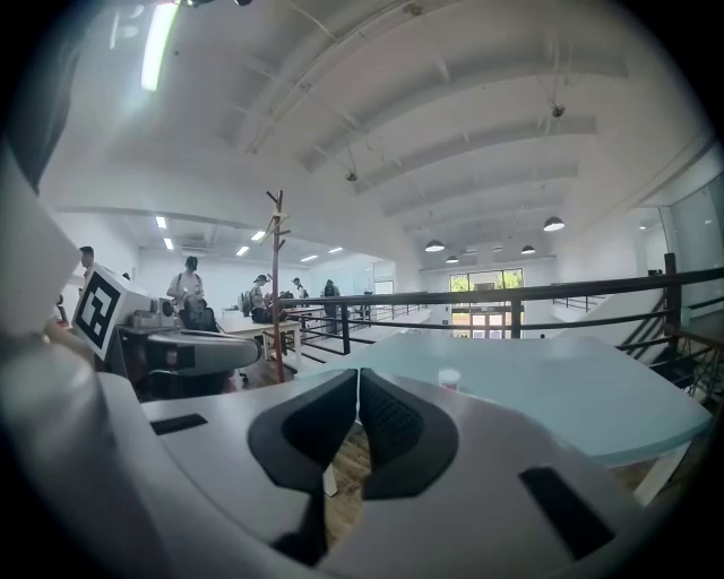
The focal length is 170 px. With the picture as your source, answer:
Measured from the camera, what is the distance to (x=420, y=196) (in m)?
4.514

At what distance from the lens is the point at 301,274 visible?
5699mm

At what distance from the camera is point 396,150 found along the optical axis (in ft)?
9.927

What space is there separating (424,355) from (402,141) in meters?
3.807

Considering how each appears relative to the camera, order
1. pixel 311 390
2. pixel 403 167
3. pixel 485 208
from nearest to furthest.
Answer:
pixel 311 390 → pixel 403 167 → pixel 485 208

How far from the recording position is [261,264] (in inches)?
224.89

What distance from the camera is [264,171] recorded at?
8.258 feet

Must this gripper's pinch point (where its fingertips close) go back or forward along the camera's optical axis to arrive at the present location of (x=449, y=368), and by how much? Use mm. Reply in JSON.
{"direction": "forward", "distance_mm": 472}

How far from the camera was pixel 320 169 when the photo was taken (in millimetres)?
3210

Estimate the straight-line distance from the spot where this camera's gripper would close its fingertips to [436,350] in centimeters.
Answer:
83.7

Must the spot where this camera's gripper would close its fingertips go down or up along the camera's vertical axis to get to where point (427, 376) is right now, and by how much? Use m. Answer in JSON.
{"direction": "down", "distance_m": 0.266}

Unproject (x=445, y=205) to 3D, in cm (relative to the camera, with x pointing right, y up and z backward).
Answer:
(256.5, 247.6, -465.2)

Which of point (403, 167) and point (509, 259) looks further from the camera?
point (509, 259)

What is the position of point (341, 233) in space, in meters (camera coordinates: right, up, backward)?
(-0.510, 1.320, -4.177)

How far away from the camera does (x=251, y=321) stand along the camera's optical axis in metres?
2.017

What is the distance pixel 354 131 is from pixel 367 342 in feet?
10.553

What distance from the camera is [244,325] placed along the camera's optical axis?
180.8 centimetres

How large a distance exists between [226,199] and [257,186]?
0.605m

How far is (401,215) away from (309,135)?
3.882 meters

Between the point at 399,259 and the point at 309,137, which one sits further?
the point at 399,259

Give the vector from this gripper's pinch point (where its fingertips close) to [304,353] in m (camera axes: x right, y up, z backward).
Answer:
(-0.794, -0.906, -2.163)

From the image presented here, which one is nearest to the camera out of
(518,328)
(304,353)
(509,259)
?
(518,328)

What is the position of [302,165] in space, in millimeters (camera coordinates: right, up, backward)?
(-1237, 2538, -3065)

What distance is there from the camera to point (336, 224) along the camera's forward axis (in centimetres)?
402.7

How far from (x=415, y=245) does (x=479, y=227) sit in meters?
2.603

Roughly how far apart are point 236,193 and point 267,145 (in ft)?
3.401

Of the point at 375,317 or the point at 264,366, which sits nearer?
the point at 264,366
